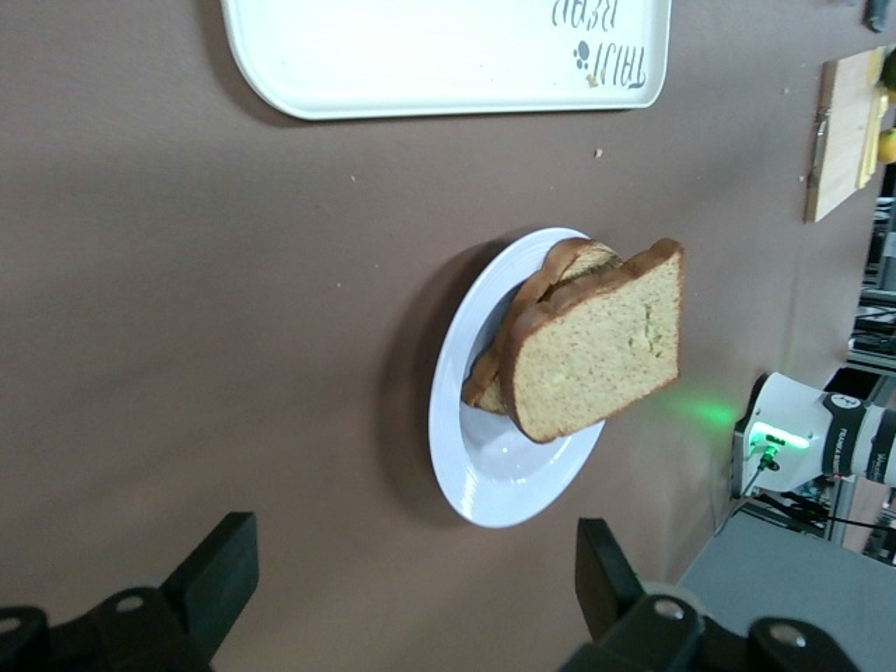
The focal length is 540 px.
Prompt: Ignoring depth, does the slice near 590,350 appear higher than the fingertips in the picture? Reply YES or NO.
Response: YES

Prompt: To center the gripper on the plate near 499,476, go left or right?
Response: right

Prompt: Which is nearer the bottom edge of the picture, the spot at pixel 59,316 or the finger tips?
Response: the finger tips

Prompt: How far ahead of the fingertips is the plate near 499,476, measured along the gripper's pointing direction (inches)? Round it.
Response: 9 inches

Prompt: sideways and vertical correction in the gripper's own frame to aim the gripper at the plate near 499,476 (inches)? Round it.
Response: 2 inches to the right; 2 inches down

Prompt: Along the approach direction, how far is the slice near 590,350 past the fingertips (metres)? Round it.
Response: 0.19 metres

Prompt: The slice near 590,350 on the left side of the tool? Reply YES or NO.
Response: NO

